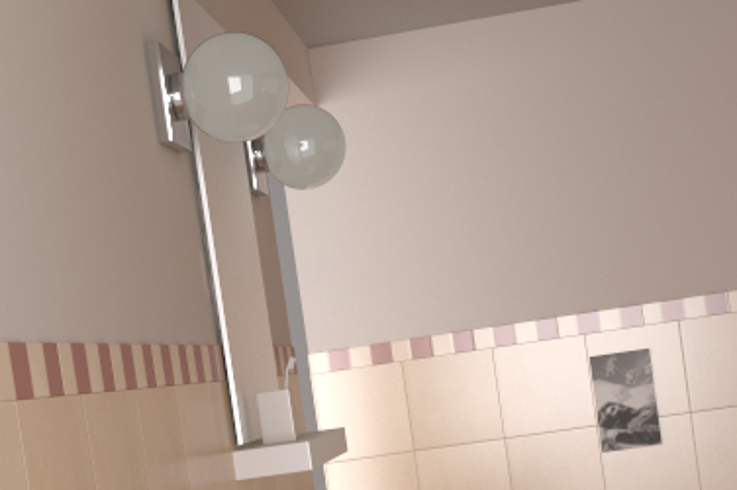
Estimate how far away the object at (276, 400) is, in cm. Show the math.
Endpoints: (284, 357), (284, 443)
Physical size: about 15.4 cm
Size in the image = 443 - 357 = 86 px
Focal length: about 1740 px
Distance from the camera = focal length * physical size / size in the image = 1740 * 15.4 / 86 = 311.6 cm
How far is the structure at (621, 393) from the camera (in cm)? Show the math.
Endpoints: (616, 352), (630, 448)
Physical size: about 27.8 cm
Size in the image = sqrt((630 - 616)^2 + (448 - 352)^2) = 97 px
Distance from the camera = focal length * physical size / size in the image = 1740 * 27.8 / 97 = 498.7 cm
